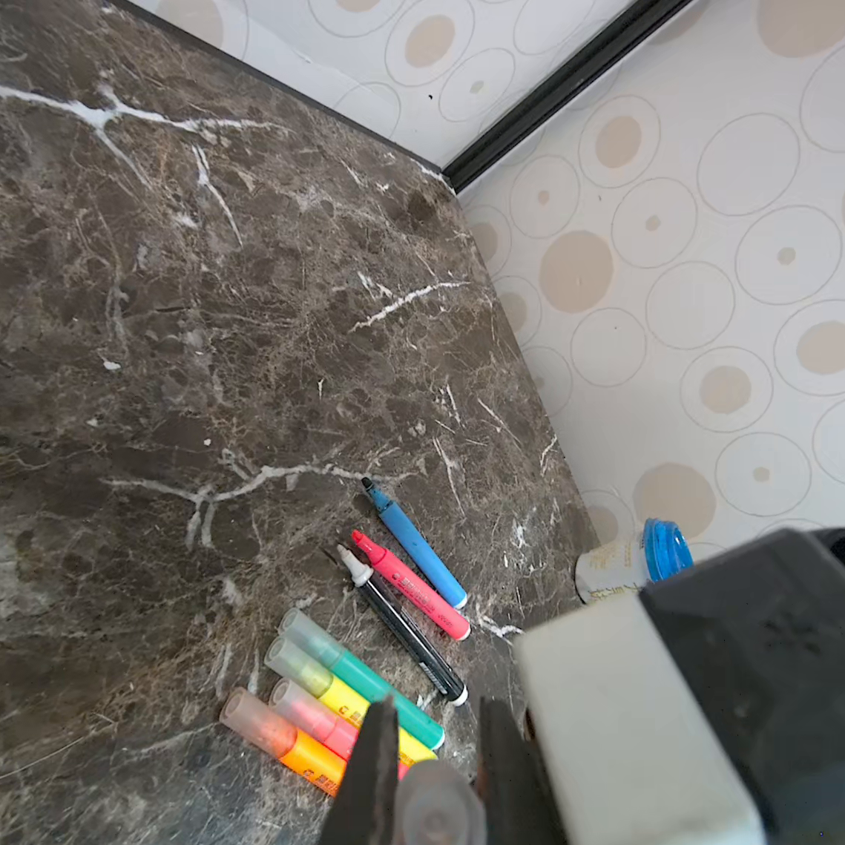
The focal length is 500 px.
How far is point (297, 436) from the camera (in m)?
0.327
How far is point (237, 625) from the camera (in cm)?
25.3
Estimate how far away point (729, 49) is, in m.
0.582
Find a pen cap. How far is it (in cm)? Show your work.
Position in the image: (435, 829)
Edges: (394, 825), (486, 825)
Size in pixels = 486 − 394 = 92 px
Actual size ≈ 1.2 cm
Depth = focal length × actual size / size in pixels = 500 × 1.2 / 92 = 6.5 cm
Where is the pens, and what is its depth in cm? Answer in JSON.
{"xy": [369, 682], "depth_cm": 28.5}
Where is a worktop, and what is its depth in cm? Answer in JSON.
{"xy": [37, 385], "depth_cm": 21.9}
